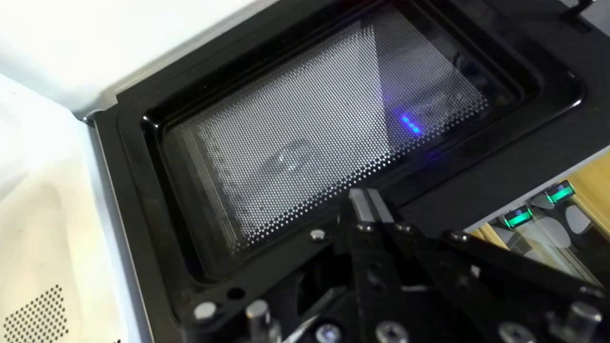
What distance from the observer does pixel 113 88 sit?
297 millimetres

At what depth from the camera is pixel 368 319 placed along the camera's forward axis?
0.249ft

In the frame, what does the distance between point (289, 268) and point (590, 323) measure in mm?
78

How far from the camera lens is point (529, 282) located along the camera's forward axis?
96mm

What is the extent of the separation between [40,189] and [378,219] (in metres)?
0.295

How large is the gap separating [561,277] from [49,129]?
1.067 feet

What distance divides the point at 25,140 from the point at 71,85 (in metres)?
0.057

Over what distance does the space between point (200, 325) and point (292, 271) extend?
3.1 centimetres

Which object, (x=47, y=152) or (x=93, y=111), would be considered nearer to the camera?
(x=47, y=152)

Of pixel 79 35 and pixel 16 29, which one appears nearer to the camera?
pixel 16 29

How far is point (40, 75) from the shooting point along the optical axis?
0.255 m

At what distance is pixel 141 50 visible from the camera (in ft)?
0.922

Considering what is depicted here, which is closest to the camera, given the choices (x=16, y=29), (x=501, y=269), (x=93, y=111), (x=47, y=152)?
(x=501, y=269)

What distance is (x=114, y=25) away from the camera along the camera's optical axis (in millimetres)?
252

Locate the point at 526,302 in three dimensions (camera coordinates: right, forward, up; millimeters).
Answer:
(69, 99, -40)

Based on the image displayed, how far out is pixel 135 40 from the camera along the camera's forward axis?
0.889ft

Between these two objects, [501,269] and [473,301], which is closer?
[473,301]

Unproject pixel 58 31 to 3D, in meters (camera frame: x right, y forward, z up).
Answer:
(-0.175, 0.237, 0.101)

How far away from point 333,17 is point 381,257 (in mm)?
252

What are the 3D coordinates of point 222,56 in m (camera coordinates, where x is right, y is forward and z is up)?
(-0.069, 0.290, 0.102)

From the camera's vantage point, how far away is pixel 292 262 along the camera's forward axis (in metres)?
0.105

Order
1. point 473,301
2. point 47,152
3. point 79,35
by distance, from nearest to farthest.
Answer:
point 473,301 < point 79,35 < point 47,152

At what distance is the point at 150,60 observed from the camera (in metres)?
0.293
